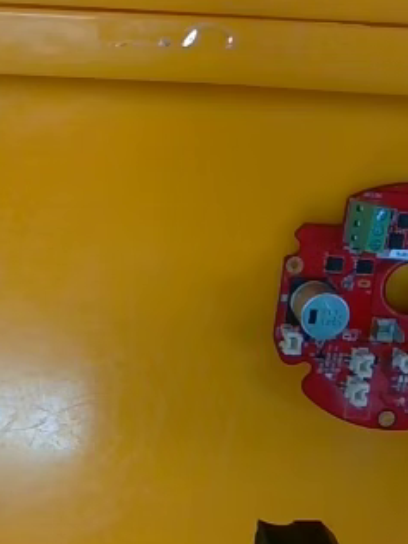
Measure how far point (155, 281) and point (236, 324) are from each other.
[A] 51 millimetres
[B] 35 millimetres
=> B
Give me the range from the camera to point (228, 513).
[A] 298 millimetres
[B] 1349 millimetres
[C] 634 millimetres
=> A
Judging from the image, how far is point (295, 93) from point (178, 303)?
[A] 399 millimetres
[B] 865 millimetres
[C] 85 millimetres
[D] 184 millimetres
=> C
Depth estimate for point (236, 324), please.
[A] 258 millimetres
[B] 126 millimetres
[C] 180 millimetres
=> A
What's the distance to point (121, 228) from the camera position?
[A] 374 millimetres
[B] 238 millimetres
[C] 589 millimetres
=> B
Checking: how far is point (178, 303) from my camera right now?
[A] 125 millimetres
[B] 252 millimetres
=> B
